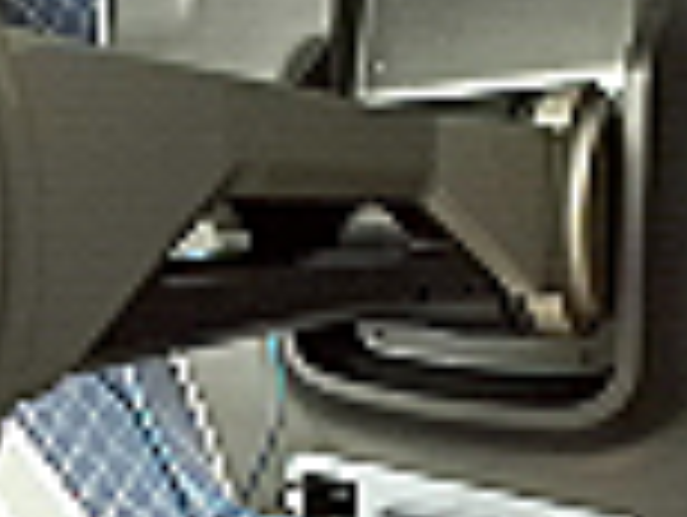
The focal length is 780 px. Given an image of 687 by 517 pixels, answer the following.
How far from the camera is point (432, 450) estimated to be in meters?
0.476

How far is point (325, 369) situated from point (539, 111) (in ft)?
0.679

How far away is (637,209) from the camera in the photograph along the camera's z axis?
0.390 m

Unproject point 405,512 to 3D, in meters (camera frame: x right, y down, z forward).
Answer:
(0.038, 0.158, 0.484)

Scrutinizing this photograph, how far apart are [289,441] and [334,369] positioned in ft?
0.228

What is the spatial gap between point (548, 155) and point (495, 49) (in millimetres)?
162

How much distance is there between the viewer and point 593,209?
0.371 meters

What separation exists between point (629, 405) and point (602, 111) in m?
0.155

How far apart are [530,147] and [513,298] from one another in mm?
70

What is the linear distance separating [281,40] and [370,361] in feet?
0.742

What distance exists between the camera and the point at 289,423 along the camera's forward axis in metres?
0.531

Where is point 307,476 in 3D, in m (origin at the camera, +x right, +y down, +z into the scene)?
(-0.024, 0.147, 0.518)

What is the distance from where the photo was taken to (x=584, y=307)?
37.6 cm

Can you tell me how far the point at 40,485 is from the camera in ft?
3.834

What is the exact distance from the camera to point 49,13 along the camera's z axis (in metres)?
1.051

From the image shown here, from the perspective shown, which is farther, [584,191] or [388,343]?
[388,343]

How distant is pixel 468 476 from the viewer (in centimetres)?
46.6

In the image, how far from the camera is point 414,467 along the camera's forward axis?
48.3 cm

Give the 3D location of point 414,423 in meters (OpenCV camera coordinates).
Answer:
(0.043, 0.102, 0.483)
